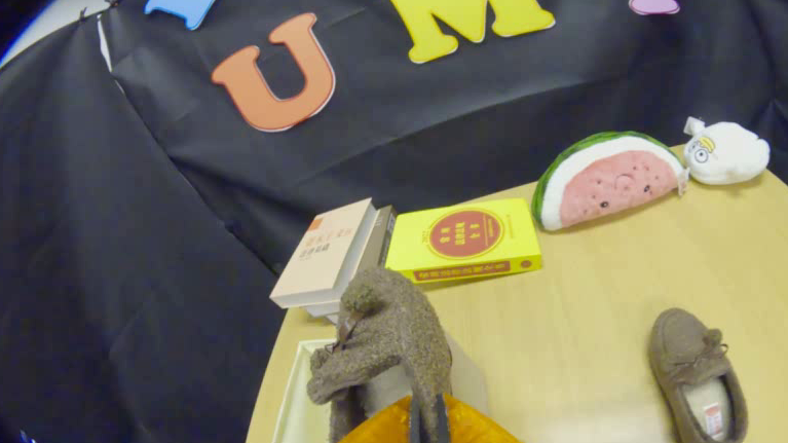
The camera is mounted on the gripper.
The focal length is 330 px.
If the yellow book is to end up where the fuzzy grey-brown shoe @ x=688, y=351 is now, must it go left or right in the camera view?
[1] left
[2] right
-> 2
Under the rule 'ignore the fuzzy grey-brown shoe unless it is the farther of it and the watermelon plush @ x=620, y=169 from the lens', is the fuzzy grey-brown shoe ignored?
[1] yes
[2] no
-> 1
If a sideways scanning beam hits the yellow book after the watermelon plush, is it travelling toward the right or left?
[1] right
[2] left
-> 2
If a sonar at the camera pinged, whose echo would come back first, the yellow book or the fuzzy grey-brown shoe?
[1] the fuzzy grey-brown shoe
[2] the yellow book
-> 1
